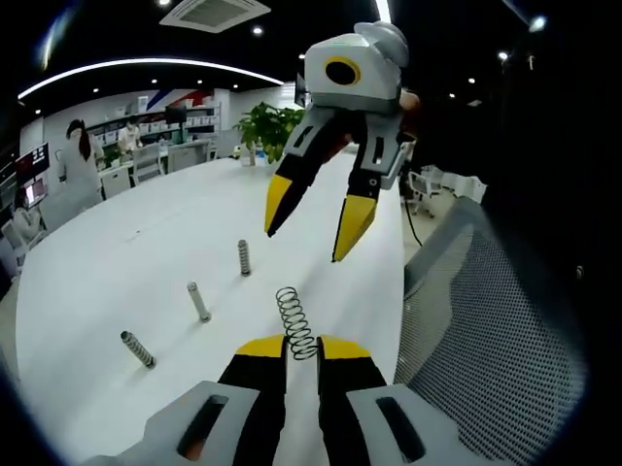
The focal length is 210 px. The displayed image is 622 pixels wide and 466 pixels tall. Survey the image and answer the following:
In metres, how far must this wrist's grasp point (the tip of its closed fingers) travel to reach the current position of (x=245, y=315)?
0.155

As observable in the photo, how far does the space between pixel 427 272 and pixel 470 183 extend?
4121 mm

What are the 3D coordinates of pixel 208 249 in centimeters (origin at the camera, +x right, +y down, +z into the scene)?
(-18.6, 1.4, 36.0)

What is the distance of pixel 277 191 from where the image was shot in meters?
0.162

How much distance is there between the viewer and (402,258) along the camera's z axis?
372 mm

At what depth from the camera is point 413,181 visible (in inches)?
106.53

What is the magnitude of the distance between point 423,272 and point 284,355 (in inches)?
11.60

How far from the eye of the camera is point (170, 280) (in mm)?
278

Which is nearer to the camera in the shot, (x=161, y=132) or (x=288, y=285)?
(x=288, y=285)

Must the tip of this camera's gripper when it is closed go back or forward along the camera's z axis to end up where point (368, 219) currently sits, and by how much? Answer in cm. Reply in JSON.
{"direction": "forward", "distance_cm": 2.5}

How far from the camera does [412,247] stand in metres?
2.022

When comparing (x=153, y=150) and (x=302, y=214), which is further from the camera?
(x=153, y=150)

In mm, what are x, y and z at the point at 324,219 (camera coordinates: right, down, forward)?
(43, -53, 495)

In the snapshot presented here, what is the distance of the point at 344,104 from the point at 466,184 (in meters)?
4.542

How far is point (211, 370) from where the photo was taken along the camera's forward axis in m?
0.170

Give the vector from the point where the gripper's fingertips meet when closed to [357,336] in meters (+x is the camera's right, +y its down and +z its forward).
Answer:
(0.058, 0.056, 0.109)

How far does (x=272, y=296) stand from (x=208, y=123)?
247.99 inches

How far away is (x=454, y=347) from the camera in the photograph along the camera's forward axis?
160 millimetres

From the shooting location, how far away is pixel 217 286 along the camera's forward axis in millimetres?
280

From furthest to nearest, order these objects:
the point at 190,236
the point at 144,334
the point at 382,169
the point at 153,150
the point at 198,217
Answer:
the point at 153,150, the point at 198,217, the point at 190,236, the point at 144,334, the point at 382,169

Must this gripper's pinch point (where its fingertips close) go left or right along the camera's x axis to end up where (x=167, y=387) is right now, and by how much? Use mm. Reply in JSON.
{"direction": "left", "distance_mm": 149}

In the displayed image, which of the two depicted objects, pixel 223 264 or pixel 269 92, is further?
pixel 269 92

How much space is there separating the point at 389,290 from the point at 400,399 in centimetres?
26.8

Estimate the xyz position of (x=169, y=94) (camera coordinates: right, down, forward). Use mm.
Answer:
(-3684, -3965, 3527)

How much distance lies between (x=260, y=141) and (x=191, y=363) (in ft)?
2.722

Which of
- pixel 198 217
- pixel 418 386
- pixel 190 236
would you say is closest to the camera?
pixel 418 386

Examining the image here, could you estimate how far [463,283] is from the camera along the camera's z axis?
0.204m
